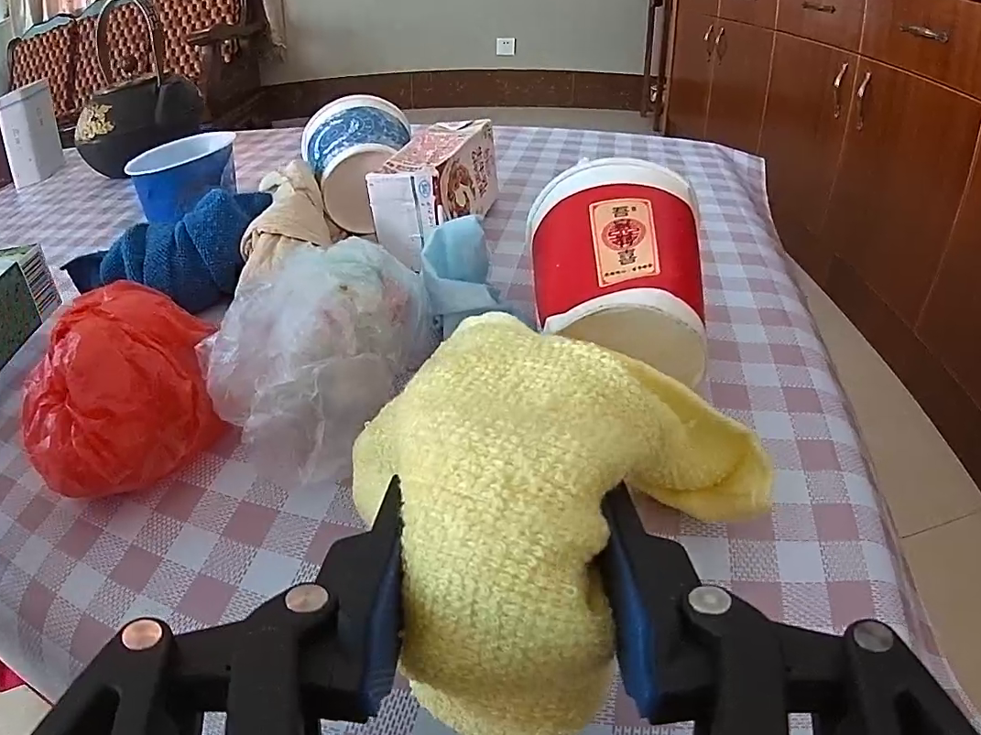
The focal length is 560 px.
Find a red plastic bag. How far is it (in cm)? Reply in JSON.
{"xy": [118, 407], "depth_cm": 13.8}
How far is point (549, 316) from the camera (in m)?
0.175
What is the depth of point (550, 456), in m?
0.098
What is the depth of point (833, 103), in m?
1.013
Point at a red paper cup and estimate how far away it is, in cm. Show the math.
Pixel: (612, 229)
Endpoints: (534, 280), (700, 268)
Span in pixels = √((700 − 534)² + (280 − 268)²) = 166 px
Actual span ≈ 5.6 cm
Depth = focal length × actual span ÷ span in pixels = 560 × 5.6 ÷ 166 = 18.9 cm
